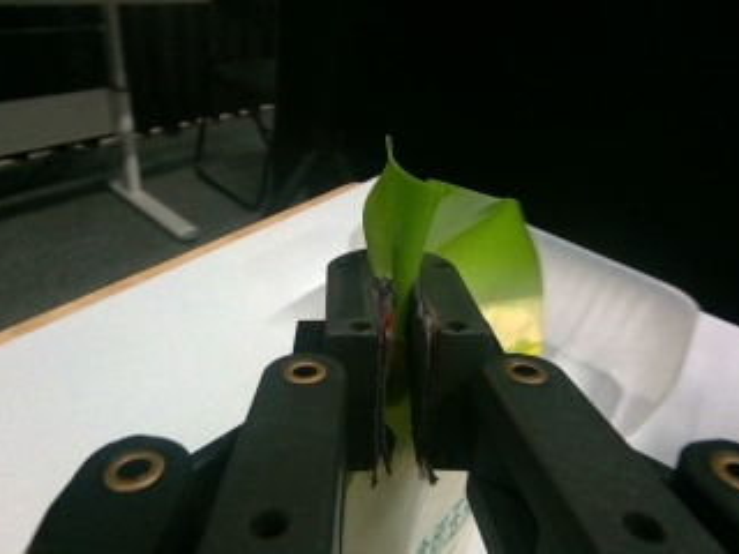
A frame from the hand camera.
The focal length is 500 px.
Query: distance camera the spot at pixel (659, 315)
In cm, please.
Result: 39.2
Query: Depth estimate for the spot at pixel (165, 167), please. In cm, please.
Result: 206.7
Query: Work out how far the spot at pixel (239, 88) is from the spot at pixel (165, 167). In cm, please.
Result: 55.5
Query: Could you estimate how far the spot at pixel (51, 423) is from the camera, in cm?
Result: 31.3
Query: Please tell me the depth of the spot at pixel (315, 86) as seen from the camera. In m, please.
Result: 1.453
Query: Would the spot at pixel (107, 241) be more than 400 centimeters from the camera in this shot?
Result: No.
